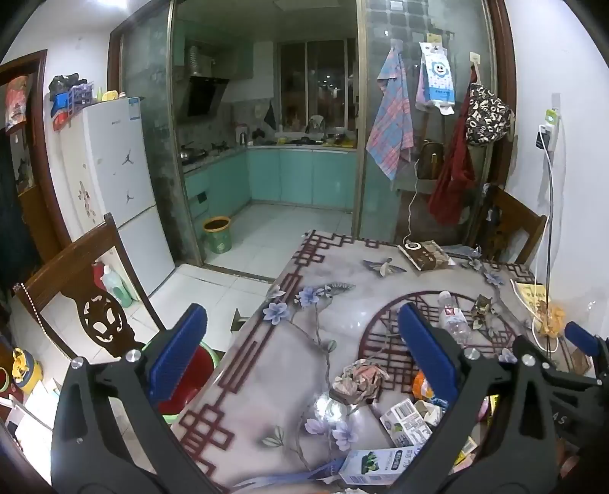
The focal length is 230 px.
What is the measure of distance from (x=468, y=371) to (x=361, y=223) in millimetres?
1265

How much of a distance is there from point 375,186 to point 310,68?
7.946 ft

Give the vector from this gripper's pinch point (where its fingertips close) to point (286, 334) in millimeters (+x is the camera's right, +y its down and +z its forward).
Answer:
(-34, 164, 325)

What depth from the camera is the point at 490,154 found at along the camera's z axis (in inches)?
32.83

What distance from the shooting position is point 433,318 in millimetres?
467

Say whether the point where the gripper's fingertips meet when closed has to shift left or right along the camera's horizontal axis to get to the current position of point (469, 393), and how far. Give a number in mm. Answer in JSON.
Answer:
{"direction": "right", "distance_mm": 52}

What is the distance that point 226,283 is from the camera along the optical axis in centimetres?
169.0

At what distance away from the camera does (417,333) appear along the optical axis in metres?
0.093

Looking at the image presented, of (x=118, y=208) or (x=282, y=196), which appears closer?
(x=118, y=208)

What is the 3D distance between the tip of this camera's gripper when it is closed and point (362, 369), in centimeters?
27.0

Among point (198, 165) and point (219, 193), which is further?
point (219, 193)

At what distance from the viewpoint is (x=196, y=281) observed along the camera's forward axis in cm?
169.9

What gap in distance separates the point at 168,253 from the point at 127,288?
47.6 cm

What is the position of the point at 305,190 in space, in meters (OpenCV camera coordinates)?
(0.032, -0.575, 2.778)

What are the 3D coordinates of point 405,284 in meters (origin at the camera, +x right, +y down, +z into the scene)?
(0.273, 0.124, 0.576)

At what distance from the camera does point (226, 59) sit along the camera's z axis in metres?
2.264

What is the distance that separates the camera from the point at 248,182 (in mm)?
2918

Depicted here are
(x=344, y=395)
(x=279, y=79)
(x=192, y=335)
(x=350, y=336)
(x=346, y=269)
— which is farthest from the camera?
(x=279, y=79)

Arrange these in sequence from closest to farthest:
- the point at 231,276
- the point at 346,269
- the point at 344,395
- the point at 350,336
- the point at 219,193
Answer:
the point at 344,395, the point at 350,336, the point at 346,269, the point at 231,276, the point at 219,193

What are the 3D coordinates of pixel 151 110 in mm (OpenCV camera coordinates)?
(-1095, -924, 1243)

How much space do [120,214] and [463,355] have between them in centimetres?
170.6

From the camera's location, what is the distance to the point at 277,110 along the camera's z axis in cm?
286.7

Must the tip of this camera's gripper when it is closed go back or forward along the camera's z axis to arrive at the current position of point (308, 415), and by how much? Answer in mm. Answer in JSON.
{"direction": "forward", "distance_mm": 171}

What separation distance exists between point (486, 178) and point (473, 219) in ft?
0.781

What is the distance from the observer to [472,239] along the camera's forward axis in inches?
38.70

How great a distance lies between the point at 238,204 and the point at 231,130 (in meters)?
1.231

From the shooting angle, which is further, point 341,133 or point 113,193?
point 341,133
